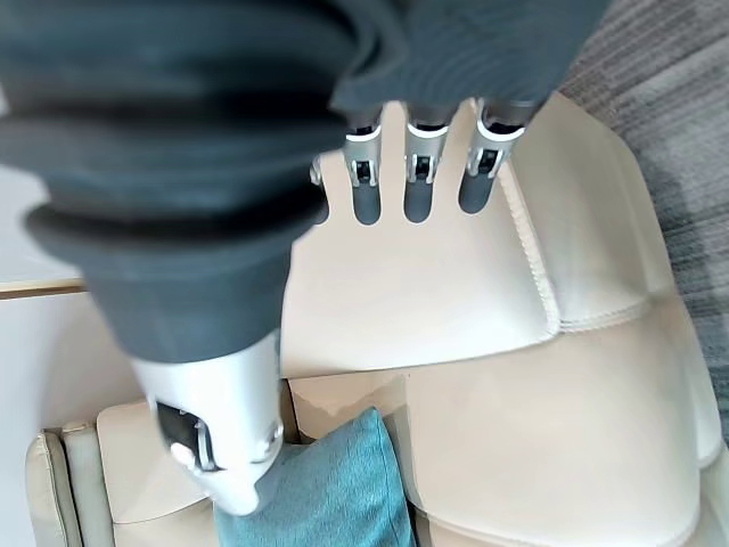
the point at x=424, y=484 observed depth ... 42.3cm
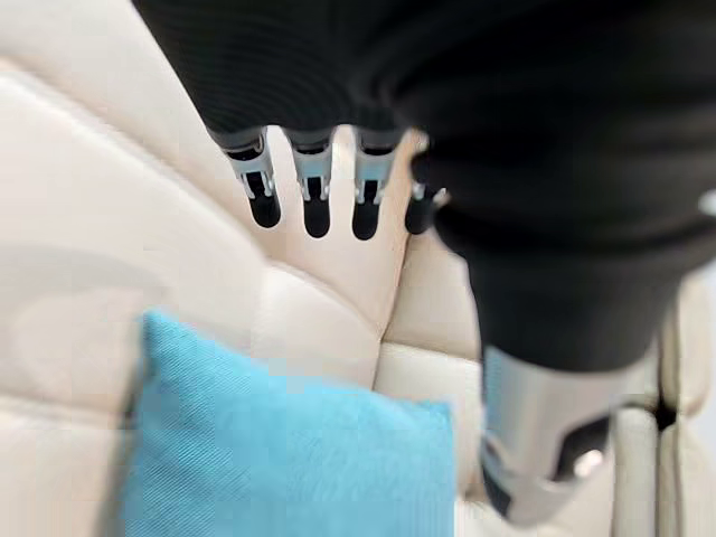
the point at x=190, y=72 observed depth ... 7.3cm
